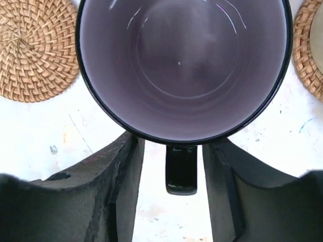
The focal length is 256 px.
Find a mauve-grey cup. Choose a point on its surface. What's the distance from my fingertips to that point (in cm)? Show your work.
Where the fingertips would meet: pixel (173, 127), depth ≈ 14.9 cm
Mauve-grey cup: pixel (183, 33), depth ≈ 13.5 cm
Ahead = object depth - fingertip depth = 13.5 - 14.9 = -1.4 cm
Right of the fingertips ≈ 0.6 cm
Down from the fingertips ≈ -5.2 cm
Distance = √(ahead² + right² + down²) = √((-1.4)² + 0.6² + (-5.2)²) = 5.4 cm
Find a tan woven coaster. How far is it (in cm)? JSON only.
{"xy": [25, 36], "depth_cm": 19.6}
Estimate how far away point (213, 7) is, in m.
0.13
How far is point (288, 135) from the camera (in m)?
0.20
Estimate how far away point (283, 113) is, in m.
0.20
